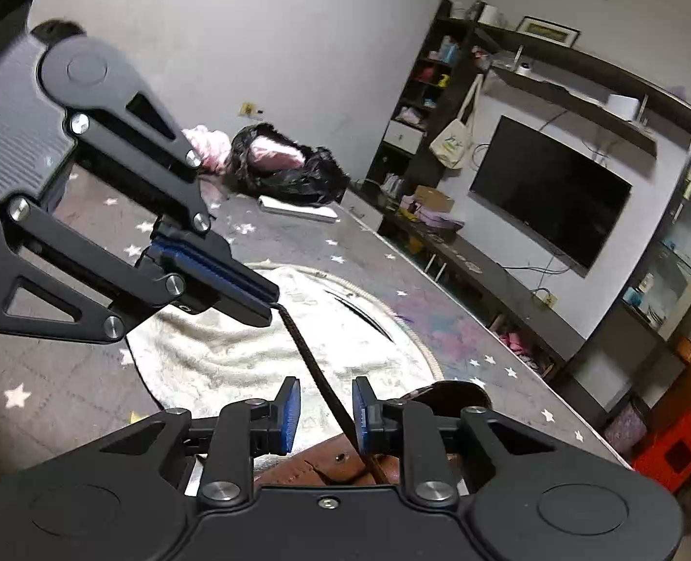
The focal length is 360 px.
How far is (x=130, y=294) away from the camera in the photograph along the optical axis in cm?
10.8

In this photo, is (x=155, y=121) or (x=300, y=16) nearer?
(x=155, y=121)

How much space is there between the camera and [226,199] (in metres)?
0.657

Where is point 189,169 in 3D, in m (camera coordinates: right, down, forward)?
(-0.063, -0.046, 0.133)

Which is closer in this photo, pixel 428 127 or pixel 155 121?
pixel 155 121

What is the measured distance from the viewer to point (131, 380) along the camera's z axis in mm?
261

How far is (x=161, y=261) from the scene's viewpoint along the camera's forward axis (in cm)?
12.8

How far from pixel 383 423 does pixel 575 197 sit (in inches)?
91.68

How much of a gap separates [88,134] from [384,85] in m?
2.603

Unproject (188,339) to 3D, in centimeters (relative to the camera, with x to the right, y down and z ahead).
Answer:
(-15.3, 5.6, 32.5)

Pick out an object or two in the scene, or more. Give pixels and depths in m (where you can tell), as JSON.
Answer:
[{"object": "fluffy white cloth", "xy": [231, 353], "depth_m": 0.342}, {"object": "thin dark brown lace", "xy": [309, 358]}]

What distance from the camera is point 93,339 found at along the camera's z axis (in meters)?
0.098

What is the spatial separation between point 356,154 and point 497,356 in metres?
2.264

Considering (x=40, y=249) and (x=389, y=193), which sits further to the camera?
(x=389, y=193)

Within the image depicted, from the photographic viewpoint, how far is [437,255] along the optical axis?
213.7cm

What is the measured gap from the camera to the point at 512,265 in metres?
2.262

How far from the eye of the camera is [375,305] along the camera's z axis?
20.89 inches

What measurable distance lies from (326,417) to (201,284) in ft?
0.717
